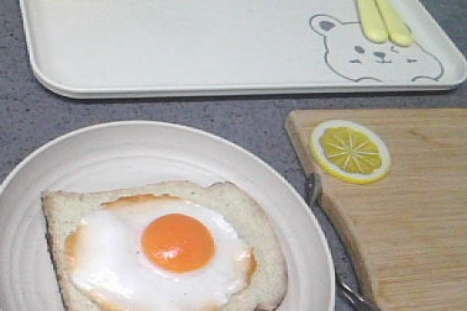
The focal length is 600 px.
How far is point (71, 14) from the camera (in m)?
0.49
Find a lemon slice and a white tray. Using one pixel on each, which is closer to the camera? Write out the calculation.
Lemon slice: pixel (352, 153), depth ≈ 42.8 cm
White tray: pixel (157, 27), depth ≈ 50.1 cm
Comparison: 42.8 < 50.1
Answer: lemon slice
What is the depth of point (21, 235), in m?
0.35
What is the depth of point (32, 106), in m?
0.42
